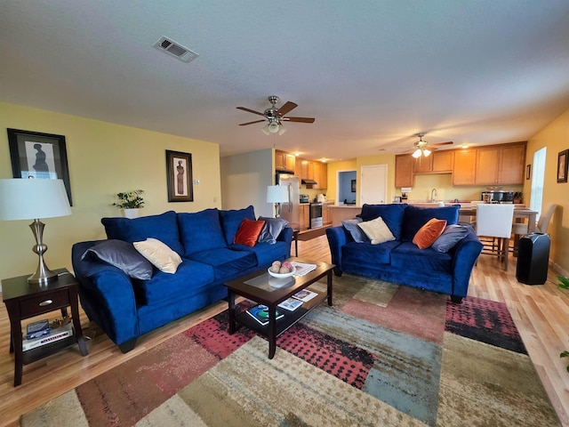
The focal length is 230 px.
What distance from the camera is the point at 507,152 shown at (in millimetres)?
5414

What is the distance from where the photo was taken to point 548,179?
3.80 m

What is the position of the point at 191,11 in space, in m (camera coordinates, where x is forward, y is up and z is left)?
(1.48, 1.28, 0.59)

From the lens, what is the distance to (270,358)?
168 centimetres

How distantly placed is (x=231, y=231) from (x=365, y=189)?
5139mm

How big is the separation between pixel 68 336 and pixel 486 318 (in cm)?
355

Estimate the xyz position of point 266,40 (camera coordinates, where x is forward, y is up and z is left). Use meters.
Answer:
(1.77, 1.32, 0.14)

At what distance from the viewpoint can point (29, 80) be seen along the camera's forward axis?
230cm

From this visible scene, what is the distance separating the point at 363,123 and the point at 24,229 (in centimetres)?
504

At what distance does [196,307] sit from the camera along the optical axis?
2299 mm

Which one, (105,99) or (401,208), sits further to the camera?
(401,208)

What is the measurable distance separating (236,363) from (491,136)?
20.1 ft

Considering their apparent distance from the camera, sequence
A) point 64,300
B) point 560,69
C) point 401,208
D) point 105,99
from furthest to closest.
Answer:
point 401,208 > point 105,99 > point 560,69 > point 64,300

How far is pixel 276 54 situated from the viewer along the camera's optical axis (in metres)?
1.96

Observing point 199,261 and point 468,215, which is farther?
point 468,215

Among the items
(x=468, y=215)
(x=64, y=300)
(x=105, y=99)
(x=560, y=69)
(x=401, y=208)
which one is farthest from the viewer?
(x=468, y=215)

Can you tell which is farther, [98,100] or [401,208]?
[401,208]

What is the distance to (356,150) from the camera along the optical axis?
20.3ft

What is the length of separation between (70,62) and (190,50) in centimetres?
110

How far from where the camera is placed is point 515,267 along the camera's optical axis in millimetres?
3621

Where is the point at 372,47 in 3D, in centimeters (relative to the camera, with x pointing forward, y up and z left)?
(186, 133, -70)

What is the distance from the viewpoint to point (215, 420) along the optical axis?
4.07 feet

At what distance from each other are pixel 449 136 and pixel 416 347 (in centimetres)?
457
